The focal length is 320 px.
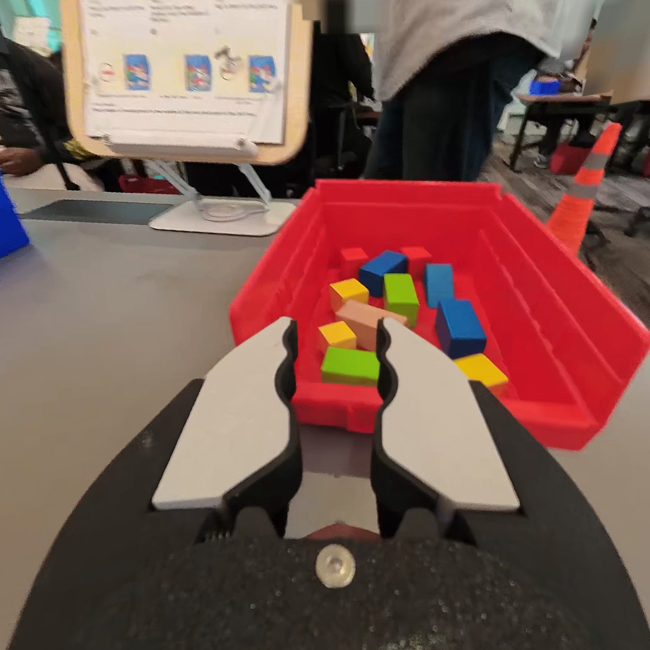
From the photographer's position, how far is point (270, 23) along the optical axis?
0.430 m

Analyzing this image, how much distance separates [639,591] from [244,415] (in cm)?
22.1

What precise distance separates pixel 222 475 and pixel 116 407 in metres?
0.242

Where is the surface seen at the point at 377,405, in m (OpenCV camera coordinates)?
(0.031, 0.048, 0.183)

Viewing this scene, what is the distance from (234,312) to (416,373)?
116 mm

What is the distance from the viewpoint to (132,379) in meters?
0.282

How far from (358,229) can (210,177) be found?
1.183 metres

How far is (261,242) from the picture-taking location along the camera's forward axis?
51.6 cm

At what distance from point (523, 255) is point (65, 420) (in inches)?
15.64

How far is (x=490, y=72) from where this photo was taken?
22.72 inches

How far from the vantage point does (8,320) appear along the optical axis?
0.360m

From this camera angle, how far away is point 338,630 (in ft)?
0.131

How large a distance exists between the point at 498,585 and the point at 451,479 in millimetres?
20

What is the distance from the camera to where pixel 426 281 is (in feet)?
1.195

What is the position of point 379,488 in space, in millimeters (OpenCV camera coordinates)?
(13, 39, 72)

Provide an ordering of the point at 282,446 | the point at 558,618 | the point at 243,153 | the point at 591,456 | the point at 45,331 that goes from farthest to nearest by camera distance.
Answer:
the point at 243,153 > the point at 45,331 > the point at 591,456 > the point at 282,446 > the point at 558,618

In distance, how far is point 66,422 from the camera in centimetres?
24.7

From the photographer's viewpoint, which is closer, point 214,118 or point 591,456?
point 591,456

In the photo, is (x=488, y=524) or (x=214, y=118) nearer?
(x=488, y=524)

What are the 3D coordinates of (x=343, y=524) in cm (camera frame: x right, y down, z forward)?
(1.1, 11.7, 17.7)

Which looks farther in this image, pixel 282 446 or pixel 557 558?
pixel 282 446

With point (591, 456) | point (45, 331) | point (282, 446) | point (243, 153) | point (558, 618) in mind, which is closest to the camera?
point (558, 618)

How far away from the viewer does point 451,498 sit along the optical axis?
0.059m
